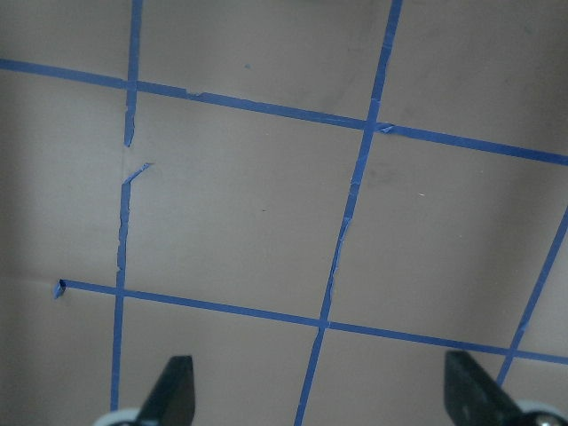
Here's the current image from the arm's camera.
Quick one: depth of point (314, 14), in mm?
~387mm.
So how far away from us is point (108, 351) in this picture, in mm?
~507mm.
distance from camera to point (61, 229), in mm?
~458mm.
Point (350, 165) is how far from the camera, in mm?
~432mm.
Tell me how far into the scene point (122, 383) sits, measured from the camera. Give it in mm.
~523mm.
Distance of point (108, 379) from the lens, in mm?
~521mm.
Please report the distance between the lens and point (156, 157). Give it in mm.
~431mm.
